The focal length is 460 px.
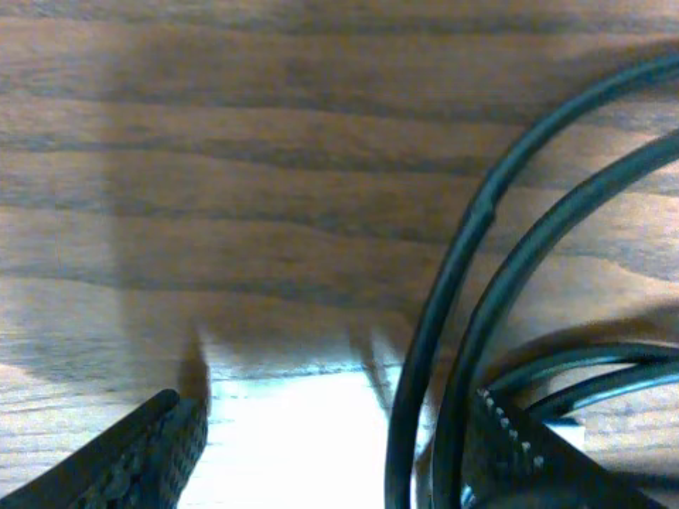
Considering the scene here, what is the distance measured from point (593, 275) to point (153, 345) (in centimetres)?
9.0

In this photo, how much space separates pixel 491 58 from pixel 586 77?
0.058ft

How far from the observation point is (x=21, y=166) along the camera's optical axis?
82mm

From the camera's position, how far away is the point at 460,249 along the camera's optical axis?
9.0 cm

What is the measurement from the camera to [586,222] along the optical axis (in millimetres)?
90

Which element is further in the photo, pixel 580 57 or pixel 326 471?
pixel 326 471

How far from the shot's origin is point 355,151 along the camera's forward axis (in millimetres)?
84

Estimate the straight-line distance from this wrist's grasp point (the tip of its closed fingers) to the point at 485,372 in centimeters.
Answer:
3.5

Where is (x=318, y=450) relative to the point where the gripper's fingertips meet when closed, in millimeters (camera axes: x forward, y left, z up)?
(7, 2, -10)

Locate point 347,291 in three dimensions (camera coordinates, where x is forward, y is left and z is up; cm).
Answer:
(9.2, -0.1, -0.7)

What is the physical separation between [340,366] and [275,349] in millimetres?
14

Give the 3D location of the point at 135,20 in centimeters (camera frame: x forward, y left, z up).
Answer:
(7.7, 3.5, 4.0)

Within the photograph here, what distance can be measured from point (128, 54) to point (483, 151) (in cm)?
6.5

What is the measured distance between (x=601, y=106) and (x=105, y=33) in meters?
0.088

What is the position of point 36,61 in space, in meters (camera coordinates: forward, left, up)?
(0.078, 0.053, 0.033)

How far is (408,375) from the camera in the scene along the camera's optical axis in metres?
0.097

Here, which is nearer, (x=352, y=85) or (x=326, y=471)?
(x=352, y=85)

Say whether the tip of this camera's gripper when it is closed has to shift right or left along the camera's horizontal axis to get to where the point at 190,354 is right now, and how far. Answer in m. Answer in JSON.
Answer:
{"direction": "left", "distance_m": 0.028}

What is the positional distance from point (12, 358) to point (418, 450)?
8.9cm

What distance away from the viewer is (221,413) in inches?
3.87

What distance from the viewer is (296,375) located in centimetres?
9.7

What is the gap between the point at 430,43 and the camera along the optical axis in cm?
8.0

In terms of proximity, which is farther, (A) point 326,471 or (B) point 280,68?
(A) point 326,471

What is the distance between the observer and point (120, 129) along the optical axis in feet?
0.267
